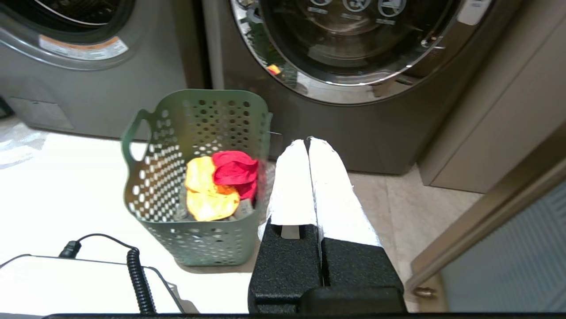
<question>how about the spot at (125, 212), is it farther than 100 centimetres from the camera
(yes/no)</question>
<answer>no</answer>
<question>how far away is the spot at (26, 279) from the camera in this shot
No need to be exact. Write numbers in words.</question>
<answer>forty-six centimetres</answer>
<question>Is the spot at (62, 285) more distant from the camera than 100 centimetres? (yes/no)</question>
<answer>no</answer>
